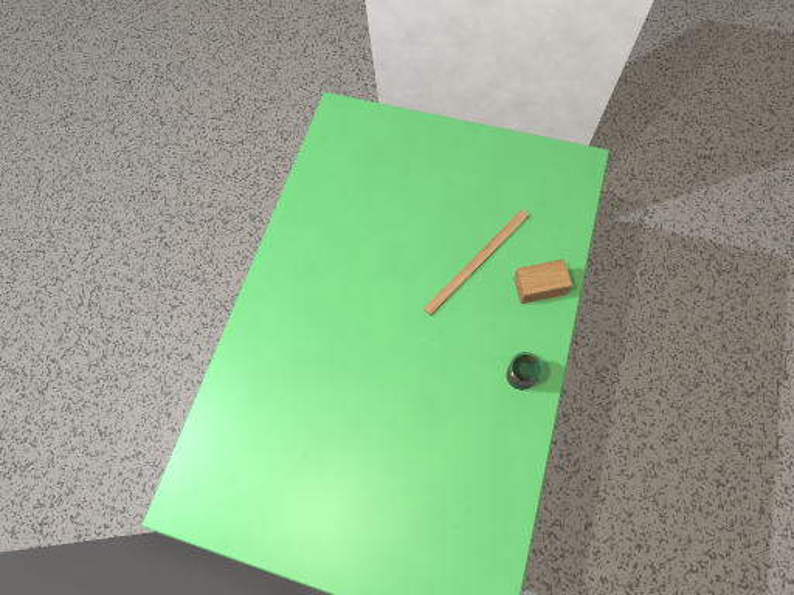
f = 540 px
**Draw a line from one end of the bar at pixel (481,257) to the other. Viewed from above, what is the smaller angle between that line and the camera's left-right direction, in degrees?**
46

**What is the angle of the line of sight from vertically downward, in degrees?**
20

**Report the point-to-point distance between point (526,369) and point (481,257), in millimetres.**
183

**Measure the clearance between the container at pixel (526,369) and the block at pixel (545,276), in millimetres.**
85

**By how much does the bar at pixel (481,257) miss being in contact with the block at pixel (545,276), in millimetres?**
50

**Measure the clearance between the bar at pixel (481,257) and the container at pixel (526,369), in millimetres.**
133

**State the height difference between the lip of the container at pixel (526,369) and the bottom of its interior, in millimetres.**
39

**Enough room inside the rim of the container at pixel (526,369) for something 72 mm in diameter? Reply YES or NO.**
NO

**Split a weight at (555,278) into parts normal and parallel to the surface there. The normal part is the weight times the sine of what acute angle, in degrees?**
90

